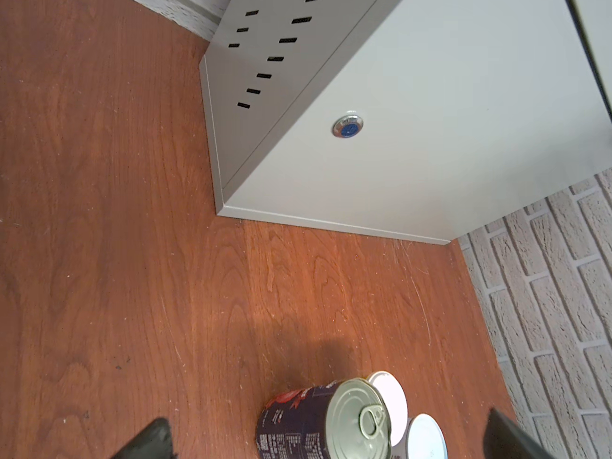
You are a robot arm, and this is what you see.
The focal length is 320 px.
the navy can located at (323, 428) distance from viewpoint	23.6 cm
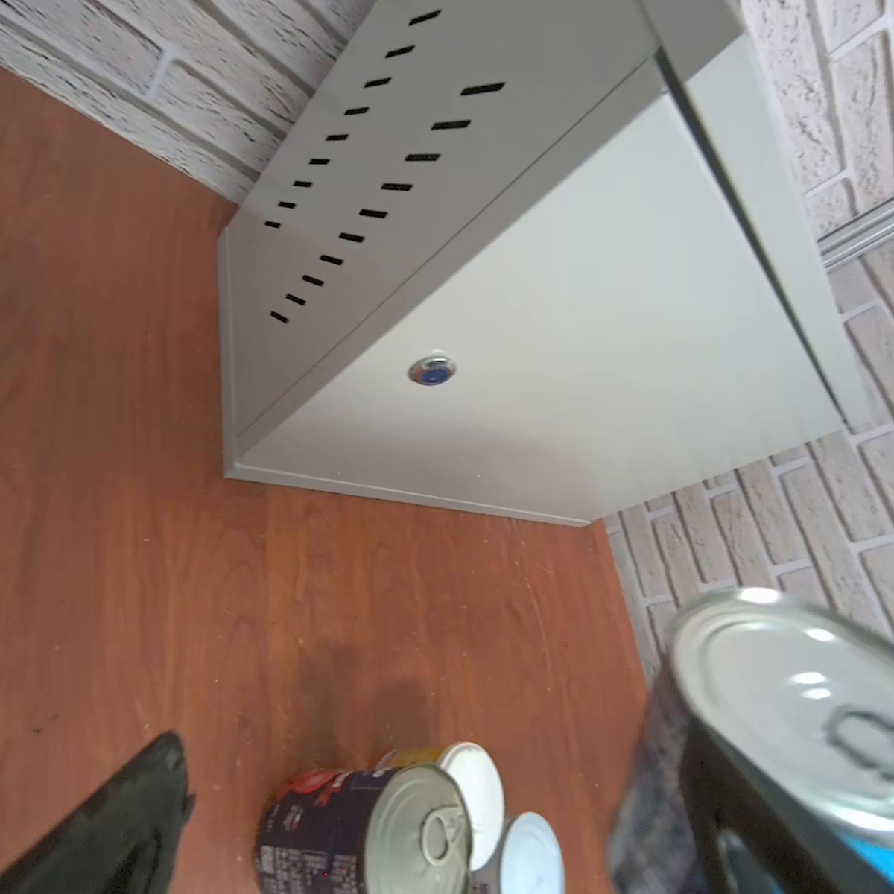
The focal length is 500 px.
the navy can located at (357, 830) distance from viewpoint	24.5 cm
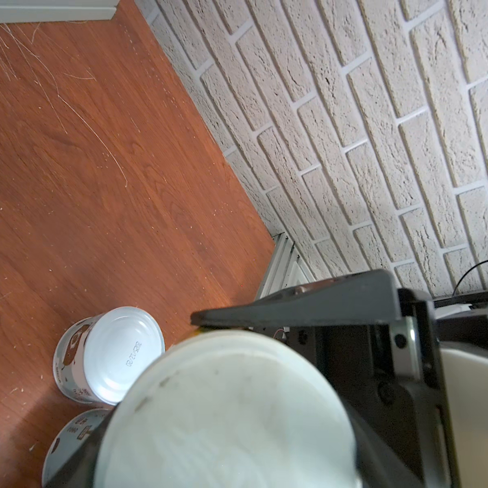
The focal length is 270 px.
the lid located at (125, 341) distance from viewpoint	23.7 cm
